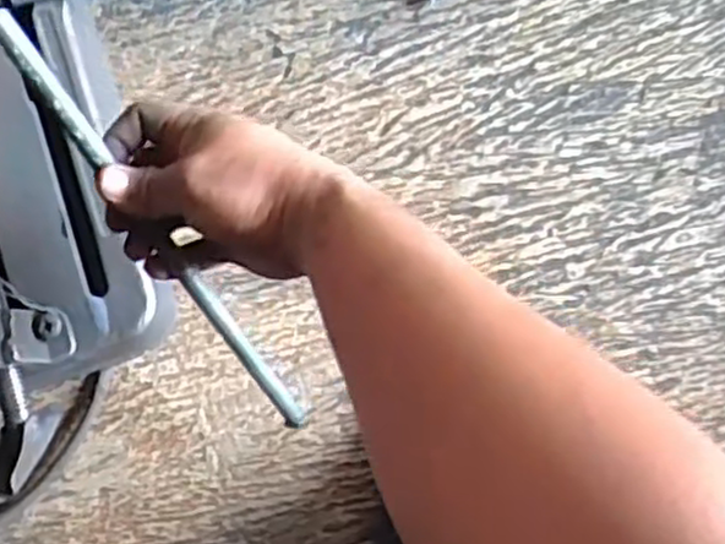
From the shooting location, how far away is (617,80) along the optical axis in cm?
64.6

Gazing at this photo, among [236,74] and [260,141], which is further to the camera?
[236,74]

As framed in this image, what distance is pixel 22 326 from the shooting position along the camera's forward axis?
502 millimetres

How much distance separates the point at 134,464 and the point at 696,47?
1.643 ft

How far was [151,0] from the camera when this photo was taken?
62.1 cm

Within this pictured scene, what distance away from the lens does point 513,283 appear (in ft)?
2.053

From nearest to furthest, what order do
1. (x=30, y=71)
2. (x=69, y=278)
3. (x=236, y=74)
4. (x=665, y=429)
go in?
(x=665, y=429) → (x=30, y=71) → (x=69, y=278) → (x=236, y=74)

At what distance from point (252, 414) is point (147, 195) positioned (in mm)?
234

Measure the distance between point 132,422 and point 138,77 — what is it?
0.247m

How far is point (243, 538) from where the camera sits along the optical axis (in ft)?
1.916

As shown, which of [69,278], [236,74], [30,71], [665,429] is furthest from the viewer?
[236,74]

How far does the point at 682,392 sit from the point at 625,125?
0.629 feet

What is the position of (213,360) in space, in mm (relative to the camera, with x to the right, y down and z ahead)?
(-104, 62, 596)

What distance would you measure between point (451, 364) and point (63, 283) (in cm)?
31.5

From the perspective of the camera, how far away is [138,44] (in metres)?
0.615

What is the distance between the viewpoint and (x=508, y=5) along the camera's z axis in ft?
2.121

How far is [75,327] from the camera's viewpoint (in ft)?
1.697

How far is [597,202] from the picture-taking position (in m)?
0.637

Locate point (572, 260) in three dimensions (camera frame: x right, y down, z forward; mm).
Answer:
(146, -9, 630)

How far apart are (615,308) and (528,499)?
1.304 feet

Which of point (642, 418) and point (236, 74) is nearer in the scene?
point (642, 418)

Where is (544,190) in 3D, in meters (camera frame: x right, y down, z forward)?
(0.128, -0.059, 0.634)

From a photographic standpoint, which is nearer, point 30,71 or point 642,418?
point 642,418
